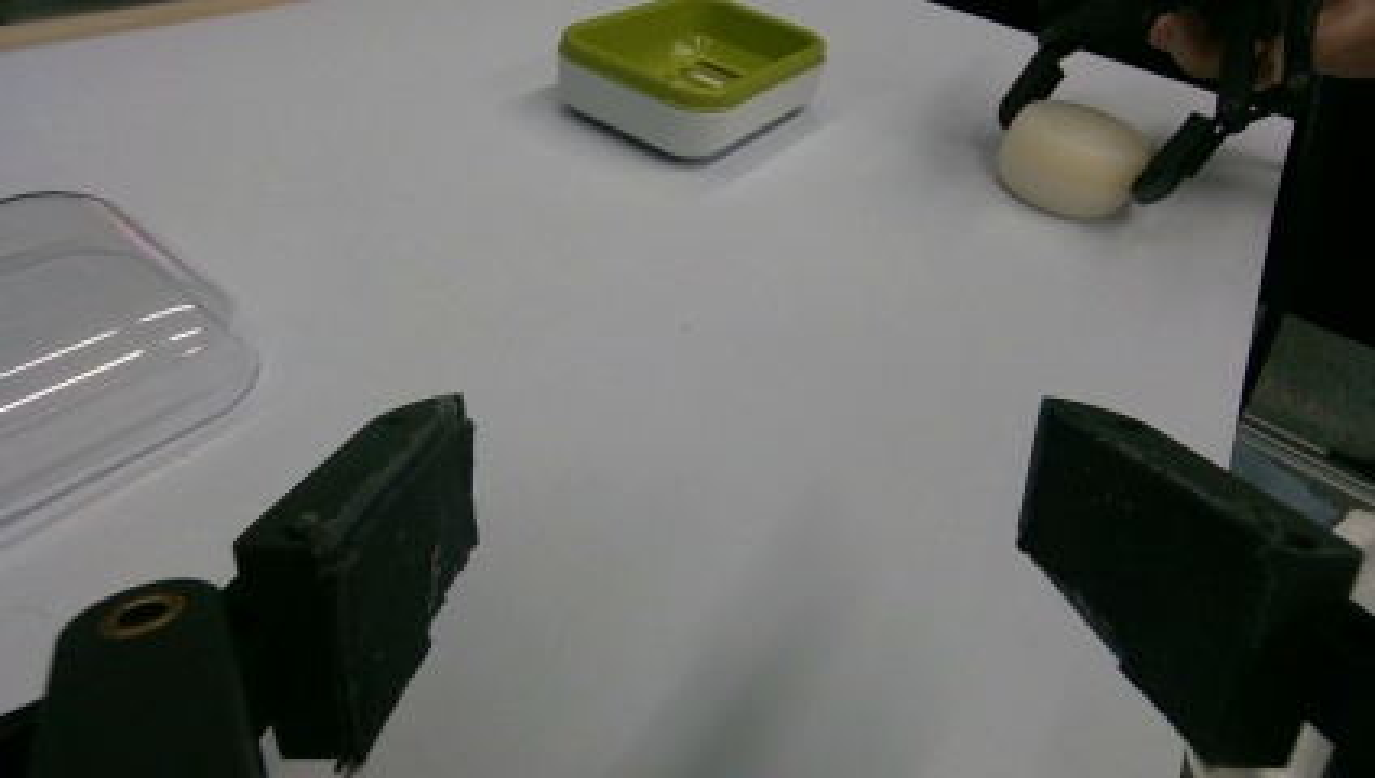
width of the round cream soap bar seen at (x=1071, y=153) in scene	6.2 centimetres
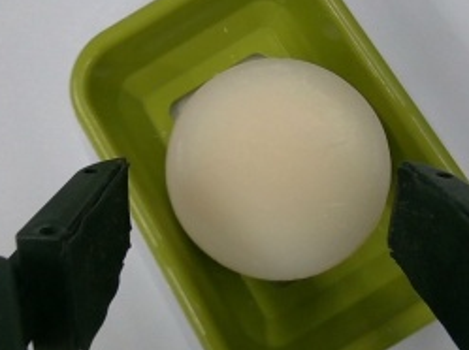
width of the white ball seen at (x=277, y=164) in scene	6.0 centimetres
